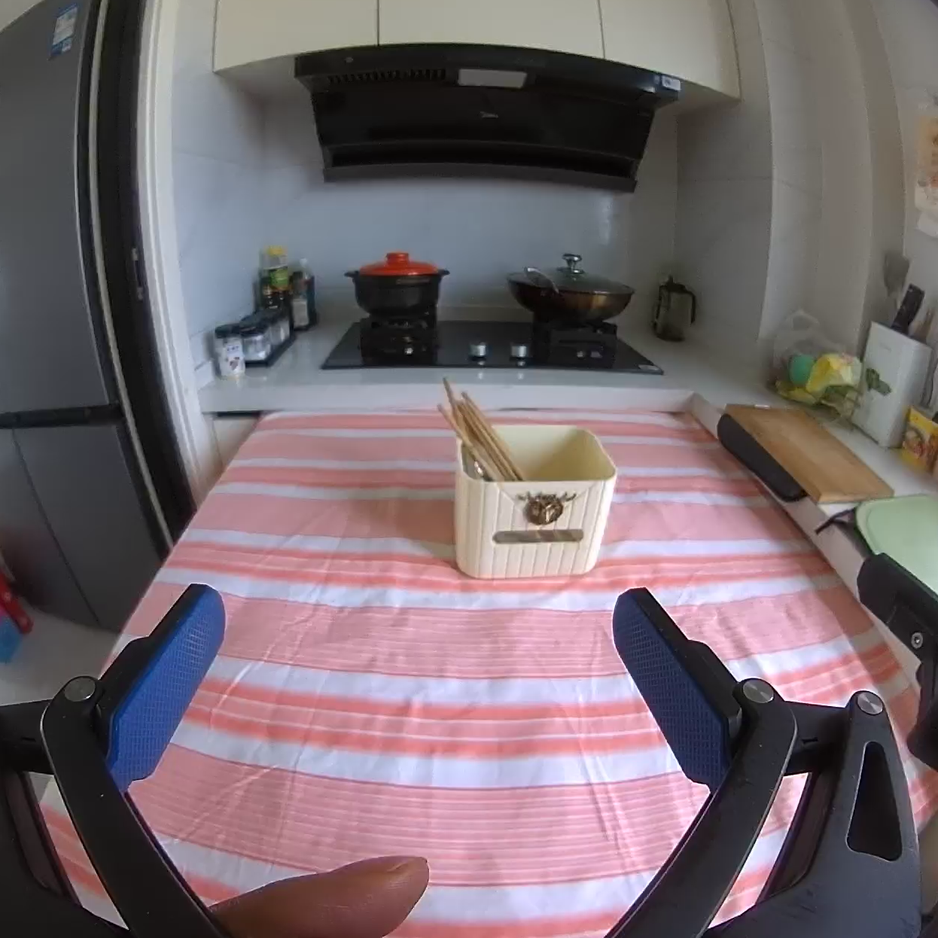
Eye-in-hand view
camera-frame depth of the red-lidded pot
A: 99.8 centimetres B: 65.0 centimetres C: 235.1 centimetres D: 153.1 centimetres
A
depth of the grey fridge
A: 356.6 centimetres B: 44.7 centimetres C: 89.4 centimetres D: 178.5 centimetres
C
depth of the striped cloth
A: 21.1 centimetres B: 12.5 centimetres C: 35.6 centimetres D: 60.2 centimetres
C
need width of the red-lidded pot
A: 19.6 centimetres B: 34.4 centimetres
A
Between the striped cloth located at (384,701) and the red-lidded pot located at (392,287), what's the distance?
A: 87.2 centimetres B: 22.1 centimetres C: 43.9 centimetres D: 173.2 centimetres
A
